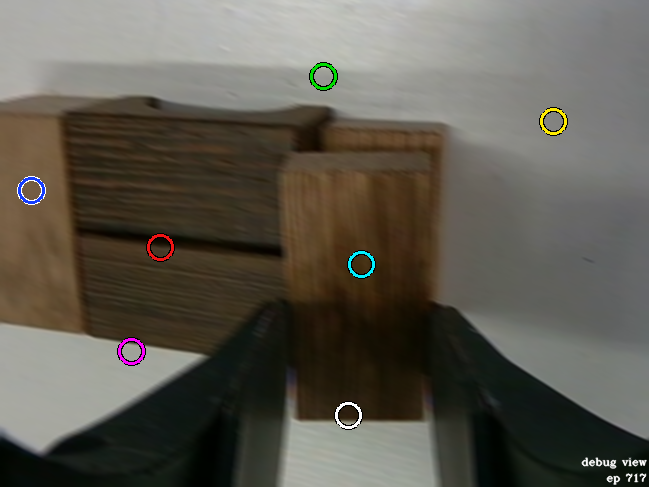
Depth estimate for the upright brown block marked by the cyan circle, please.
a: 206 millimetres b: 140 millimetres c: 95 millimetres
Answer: b: 140 millimetres
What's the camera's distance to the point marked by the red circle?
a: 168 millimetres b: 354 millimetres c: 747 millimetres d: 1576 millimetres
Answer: a: 168 millimetres
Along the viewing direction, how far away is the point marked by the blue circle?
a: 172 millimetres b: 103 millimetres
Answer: a: 172 millimetres
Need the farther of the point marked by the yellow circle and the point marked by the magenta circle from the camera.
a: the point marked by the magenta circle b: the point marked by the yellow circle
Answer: a: the point marked by the magenta circle
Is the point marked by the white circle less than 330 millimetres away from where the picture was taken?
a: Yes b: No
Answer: a: Yes
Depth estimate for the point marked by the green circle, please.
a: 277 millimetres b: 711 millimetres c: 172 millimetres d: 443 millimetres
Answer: c: 172 millimetres
